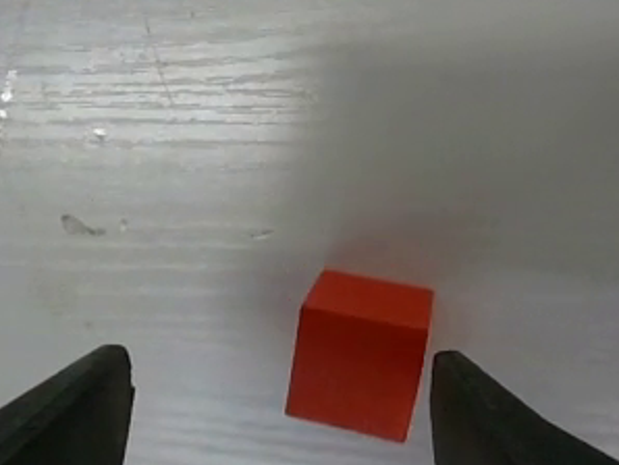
### What distance is the spot at column 566, row 426 from the camera at (cm)? Digits only.
17.7

### How far does the camera sit from the spot at column 163, row 289 (cm)? Digits only.
18.7

### Is the spot at column 277, row 167 less than 40 cm out from the lens? Answer yes or no.
yes

### What depth would a depth sensor at the camera report for the spot at column 593, row 167 (cm)? Digits only.
16.2

